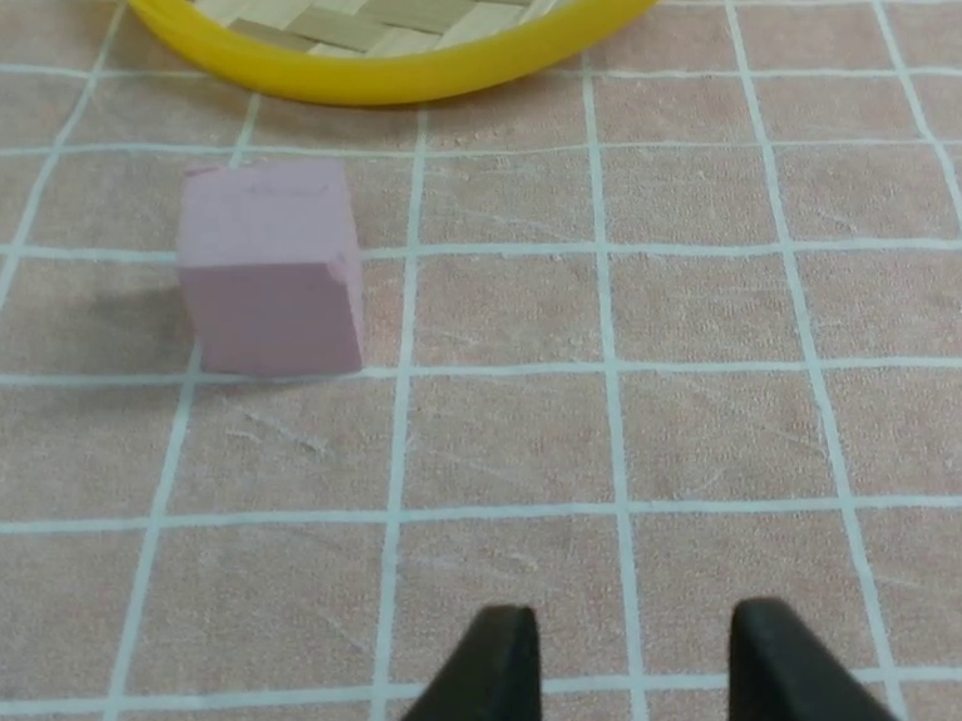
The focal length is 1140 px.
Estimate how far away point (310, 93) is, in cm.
32.2
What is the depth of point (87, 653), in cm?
21.6
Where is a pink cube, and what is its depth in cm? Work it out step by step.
Pixel: (269, 250)
Edge pixels: (264, 163), (274, 376)
Size in the image = sqrt((274 - 264)^2 + (376 - 163)^2) = 213 px
Actual size ≈ 4.8 cm
Distance from the camera = focal length * actual size / size in the image = 1140 * 4.8 / 213 = 25.7 cm
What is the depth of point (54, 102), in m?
0.326
